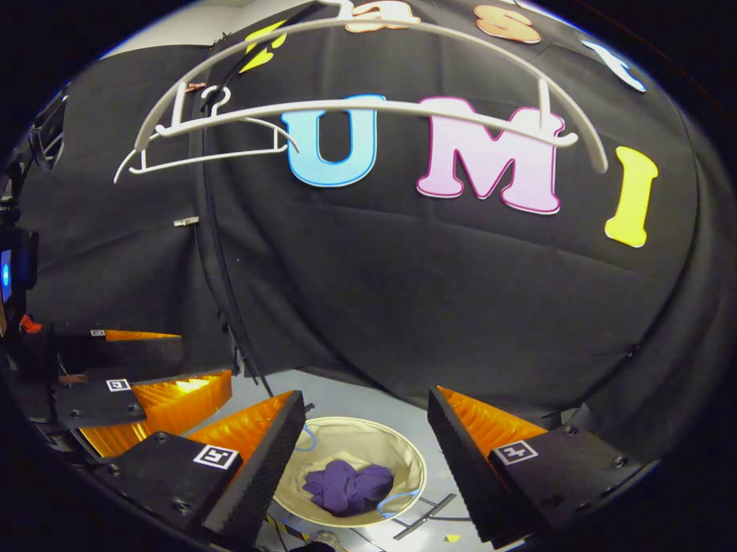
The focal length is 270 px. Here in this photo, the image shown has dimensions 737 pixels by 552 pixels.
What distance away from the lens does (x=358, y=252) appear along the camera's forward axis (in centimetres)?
67.6

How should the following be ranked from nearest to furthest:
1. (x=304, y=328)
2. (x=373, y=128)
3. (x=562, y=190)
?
(x=562, y=190) → (x=373, y=128) → (x=304, y=328)

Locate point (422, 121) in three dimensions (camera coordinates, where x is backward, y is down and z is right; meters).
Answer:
(-0.468, -0.391, 0.123)

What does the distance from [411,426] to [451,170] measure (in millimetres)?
944

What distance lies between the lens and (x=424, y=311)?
67.9cm

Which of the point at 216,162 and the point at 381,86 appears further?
the point at 216,162

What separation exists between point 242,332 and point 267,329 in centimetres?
33.1

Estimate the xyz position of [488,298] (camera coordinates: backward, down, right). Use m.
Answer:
(-0.580, 0.061, 0.295)

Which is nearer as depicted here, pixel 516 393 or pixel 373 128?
pixel 373 128

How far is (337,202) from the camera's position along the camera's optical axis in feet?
2.072

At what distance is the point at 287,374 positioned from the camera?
42.39 inches

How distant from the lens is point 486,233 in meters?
0.517

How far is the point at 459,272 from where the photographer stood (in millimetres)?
583

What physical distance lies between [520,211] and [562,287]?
0.233 meters

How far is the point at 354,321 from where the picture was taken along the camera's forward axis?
806 mm

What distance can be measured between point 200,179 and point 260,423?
95.5cm

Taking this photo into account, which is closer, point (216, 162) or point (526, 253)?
point (526, 253)

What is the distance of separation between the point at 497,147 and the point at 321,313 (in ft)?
2.456

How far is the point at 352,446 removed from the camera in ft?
1.845

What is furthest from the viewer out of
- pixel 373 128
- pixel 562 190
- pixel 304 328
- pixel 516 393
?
pixel 304 328

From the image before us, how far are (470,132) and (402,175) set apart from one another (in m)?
0.200

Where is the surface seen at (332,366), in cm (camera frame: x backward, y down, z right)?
(-104.4, 44.6, -15.6)

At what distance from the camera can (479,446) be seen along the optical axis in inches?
2.75
